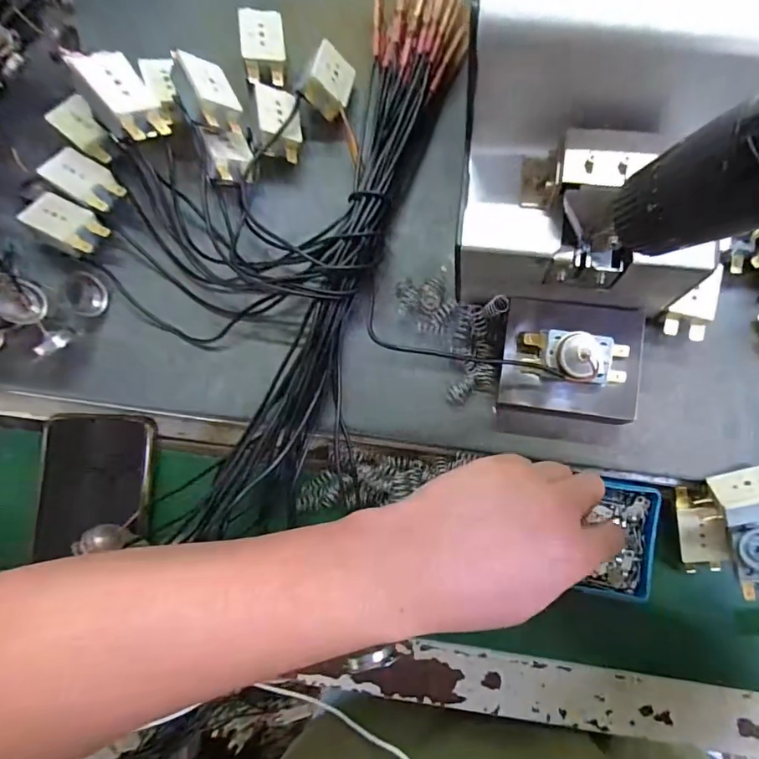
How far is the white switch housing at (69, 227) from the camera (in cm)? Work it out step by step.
Opposite edges: (26, 205), (100, 243)
Real size ≈ 5.4 cm
Size in pixels = √((100 − 26)² + (243 − 205)²) = 83 px
Focal length ≈ 480 px
Distance = focal length × real size ÷ size in pixels = 480 × 5.4 ÷ 83 = 31.2 cm
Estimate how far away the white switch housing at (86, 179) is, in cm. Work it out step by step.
Opposite edges: (45, 161), (113, 204)
Real size ≈ 5.2 cm
Size in pixels = √((113 − 45)² + (204 − 161)²) = 80 px
Distance = focal length × real size ÷ size in pixels = 480 × 5.2 ÷ 80 = 31.2 cm
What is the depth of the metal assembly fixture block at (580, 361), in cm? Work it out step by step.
Opposite edges: (504, 349), (641, 367)
Real size ≈ 8.6 cm
Size in pixels = √((641 − 504)² + (367 − 349)²) = 138 px
Distance = focal length × real size ÷ size in pixels = 480 × 8.6 ÷ 138 = 29.9 cm
